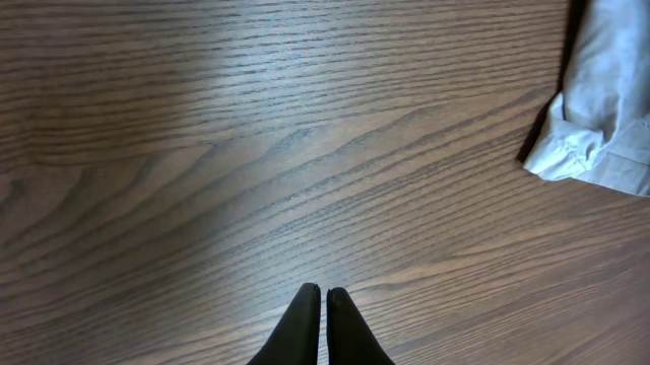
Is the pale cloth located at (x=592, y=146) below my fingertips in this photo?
no
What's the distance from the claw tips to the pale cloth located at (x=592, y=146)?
about 10.5 inches
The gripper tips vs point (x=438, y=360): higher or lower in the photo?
higher
